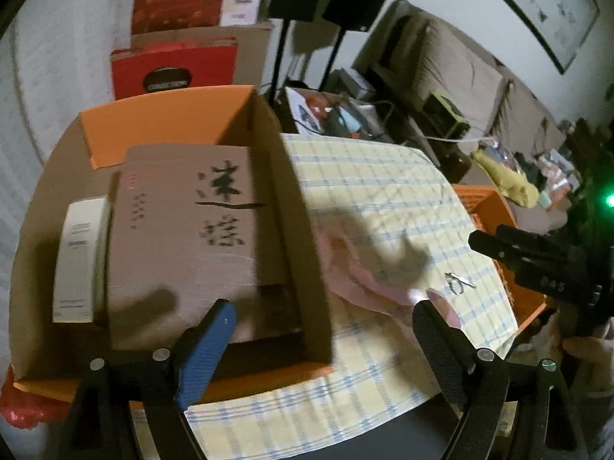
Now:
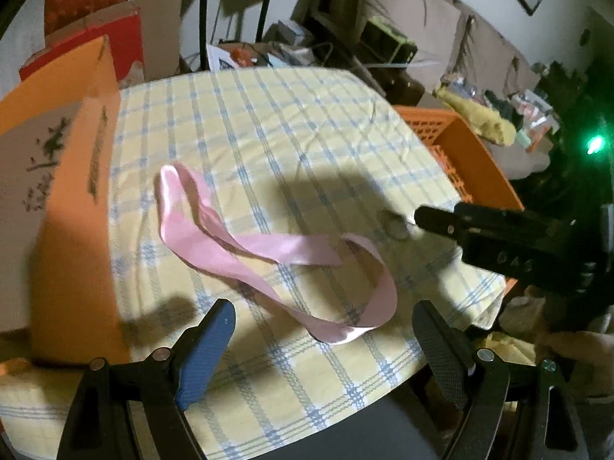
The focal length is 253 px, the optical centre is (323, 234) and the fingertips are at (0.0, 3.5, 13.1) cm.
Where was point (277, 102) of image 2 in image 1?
[380, 180]
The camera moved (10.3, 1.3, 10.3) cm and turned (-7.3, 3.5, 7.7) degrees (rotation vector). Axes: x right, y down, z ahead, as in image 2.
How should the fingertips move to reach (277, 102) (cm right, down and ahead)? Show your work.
Same point in image 1: (380, 180)
Lens distortion: too large to triangulate
Depth by eye ≈ 26.1 cm
Right of the camera ≈ -5.3 cm
Down from the camera ≈ -15.3 cm
From the fingertips = (right, down, depth) - fingertips = (-5.3, -15.3, 26.1) - (0.0, 3.5, 13.1) = (-5.3, -18.8, 13.0) cm
Between the fingers? no
